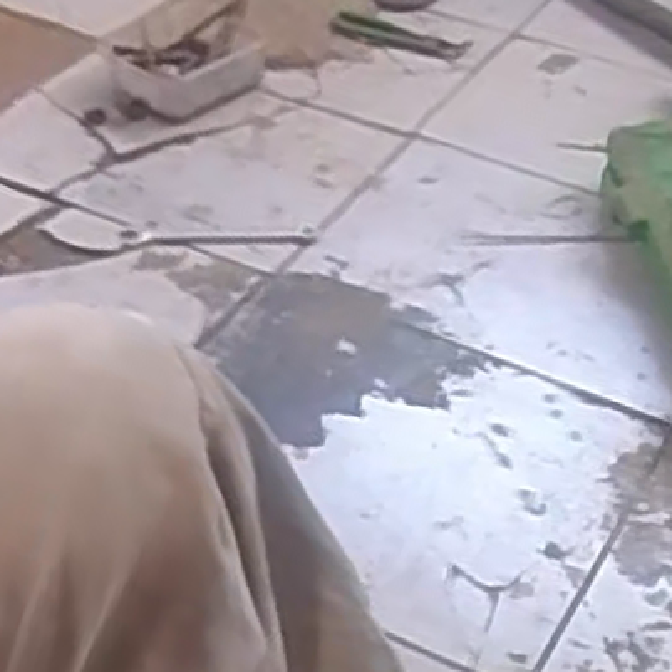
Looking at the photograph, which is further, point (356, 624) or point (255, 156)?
point (255, 156)

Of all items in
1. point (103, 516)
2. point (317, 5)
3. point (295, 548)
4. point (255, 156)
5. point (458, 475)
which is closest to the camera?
point (103, 516)

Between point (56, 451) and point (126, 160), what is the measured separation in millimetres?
1029

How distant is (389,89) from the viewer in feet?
4.82

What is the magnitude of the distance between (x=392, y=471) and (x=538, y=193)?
17.01 inches

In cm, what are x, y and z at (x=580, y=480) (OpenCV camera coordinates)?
(19.9, 11.7, 99.9)

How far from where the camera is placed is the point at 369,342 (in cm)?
114.0

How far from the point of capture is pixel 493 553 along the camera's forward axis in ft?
3.09

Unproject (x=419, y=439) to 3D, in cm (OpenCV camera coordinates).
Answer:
(7.0, 8.7, 104.2)

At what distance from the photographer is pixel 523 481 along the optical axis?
1.00m

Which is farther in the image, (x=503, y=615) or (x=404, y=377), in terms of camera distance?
(x=404, y=377)

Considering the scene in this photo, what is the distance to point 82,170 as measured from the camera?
4.444ft

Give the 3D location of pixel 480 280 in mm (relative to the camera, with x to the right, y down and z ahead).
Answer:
(137, -52, 1190)

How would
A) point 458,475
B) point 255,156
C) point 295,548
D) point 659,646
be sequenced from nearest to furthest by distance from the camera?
point 295,548 → point 659,646 → point 458,475 → point 255,156

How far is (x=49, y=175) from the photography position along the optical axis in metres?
1.35

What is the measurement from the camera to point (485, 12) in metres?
1.55

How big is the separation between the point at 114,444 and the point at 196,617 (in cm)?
6.0

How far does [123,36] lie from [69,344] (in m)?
1.18

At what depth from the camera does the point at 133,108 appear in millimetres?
1399

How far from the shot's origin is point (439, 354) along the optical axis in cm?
112.2

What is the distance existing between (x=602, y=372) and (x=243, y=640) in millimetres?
740

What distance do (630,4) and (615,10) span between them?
20 mm

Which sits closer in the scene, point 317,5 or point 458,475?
point 458,475
